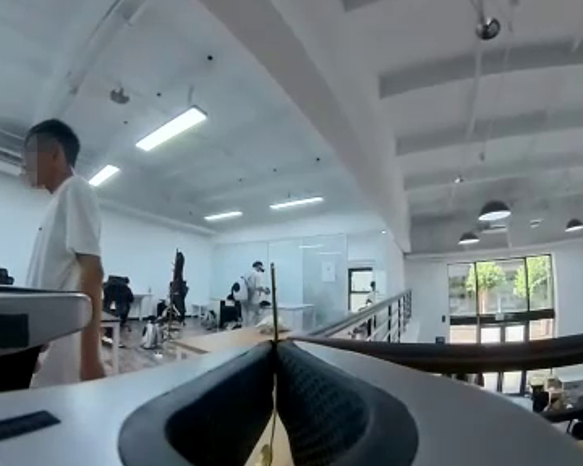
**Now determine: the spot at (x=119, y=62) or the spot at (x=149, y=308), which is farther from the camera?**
The spot at (x=149, y=308).

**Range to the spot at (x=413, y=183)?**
454 centimetres.

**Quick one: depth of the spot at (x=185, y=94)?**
276 centimetres.

